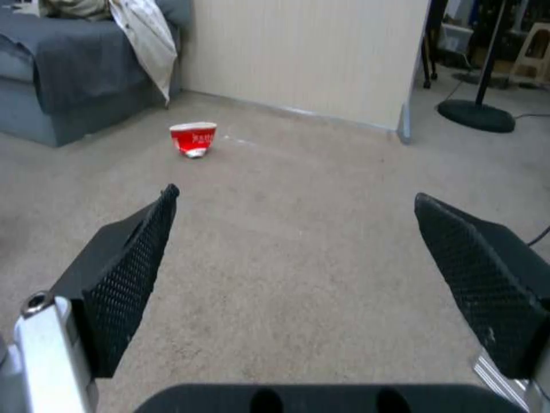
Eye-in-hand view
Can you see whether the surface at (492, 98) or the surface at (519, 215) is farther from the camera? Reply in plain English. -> the surface at (492, 98)
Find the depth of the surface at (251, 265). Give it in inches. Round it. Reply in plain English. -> Estimated at 23 inches.
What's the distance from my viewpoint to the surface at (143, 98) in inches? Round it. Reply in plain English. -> Roughly 50 inches.
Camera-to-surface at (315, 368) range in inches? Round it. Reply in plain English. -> Estimated at 17 inches.
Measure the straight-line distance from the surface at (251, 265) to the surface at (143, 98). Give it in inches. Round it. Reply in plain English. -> roughly 39 inches
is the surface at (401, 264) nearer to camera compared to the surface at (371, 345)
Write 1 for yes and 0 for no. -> 0
